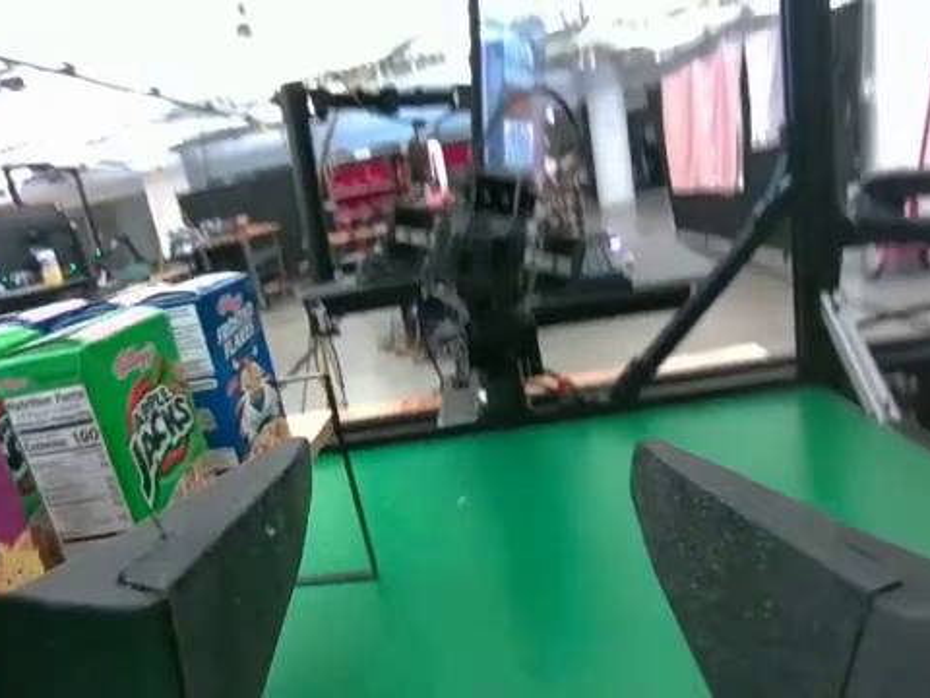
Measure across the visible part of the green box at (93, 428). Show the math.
Physical size ≈ 7.6 cm
Endpoints: (27, 457), (188, 389)
Size in pixels = √((188 - 27)² + (457 - 389)²) = 175 px
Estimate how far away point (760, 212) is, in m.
0.687
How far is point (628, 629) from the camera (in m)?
0.411
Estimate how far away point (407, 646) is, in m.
0.436
